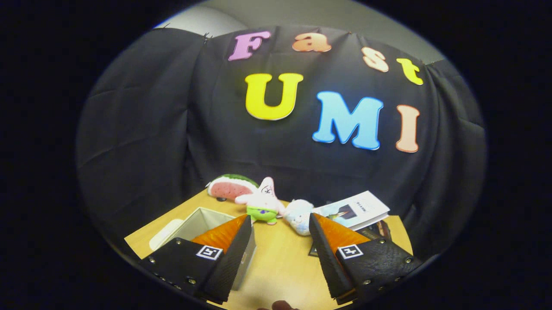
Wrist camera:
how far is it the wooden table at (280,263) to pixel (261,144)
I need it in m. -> 0.68
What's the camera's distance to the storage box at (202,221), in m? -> 0.39
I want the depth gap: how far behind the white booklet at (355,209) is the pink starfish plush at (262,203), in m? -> 0.15
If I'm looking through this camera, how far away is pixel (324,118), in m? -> 0.70
